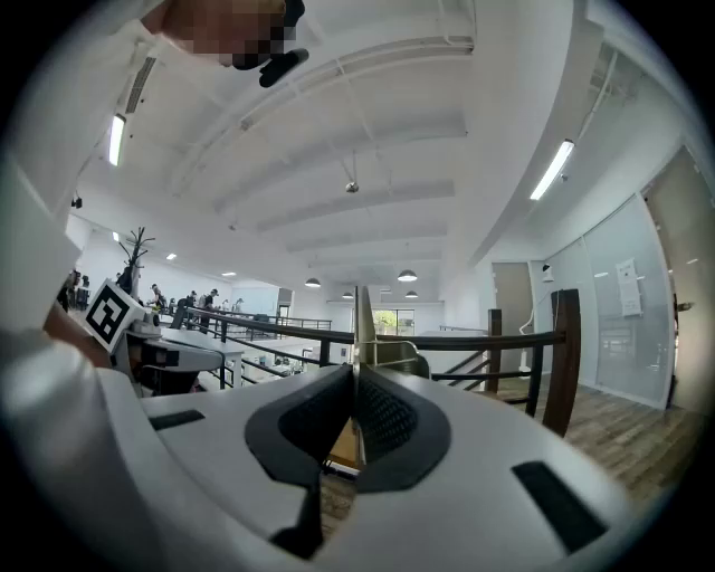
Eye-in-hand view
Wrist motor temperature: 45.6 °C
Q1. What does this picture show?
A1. It is a fisheye view past a gripper with dark textured pads, looking over a dark railing into a bright, white-walled workspace with people in the distance.

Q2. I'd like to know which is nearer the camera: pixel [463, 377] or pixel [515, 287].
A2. Pixel [463, 377]

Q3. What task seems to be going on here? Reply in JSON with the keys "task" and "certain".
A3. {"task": "holding or moving a gripper near a railing, with no clear object task visible", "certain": false}

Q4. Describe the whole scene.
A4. A white gripper with dark textured pads fills the lower part of a fisheye view, and a person is close by at the upper left with their face pixelated. Beyond it, a dark railing with wooden posts runs across an open space with a white ceiling and hanging lamps. There are people and desks in the distance on the left, and glossy pale panels and a wood-look floor on the right.

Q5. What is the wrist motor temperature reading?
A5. The wrist motor temperature is 45.6 °C.

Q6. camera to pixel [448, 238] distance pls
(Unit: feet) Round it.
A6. About 15 feet

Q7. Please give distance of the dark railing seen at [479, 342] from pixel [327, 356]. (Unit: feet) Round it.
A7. About 3 feet

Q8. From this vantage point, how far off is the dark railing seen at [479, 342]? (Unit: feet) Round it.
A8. About 3 feet

